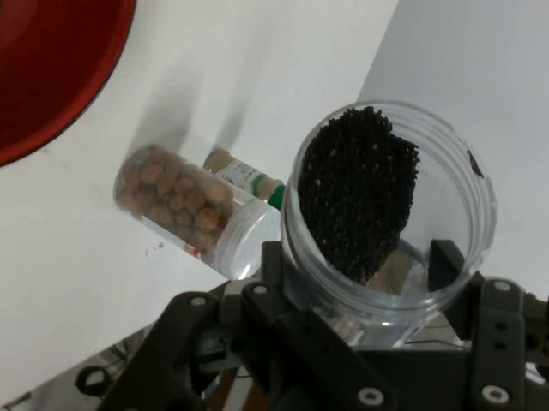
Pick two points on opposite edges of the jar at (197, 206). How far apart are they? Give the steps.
Physical span ≈ 6.0 cm
Edge pixels: (175, 243), (216, 177)
Span in pixels = √((216 - 175)² + (243 - 177)²) = 78 px
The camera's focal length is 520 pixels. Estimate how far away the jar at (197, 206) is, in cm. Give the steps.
Depth = focal length × physical span / span in pixels = 520 × 6.0 / 78 = 40.0 cm
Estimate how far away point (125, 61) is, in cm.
35.7
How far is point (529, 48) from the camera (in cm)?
77.5
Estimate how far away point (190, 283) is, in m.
0.605
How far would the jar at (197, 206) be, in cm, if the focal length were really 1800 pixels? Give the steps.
Depth = focal length × physical span / span in pixels = 1800 × 6.0 / 78 = 138.5 cm
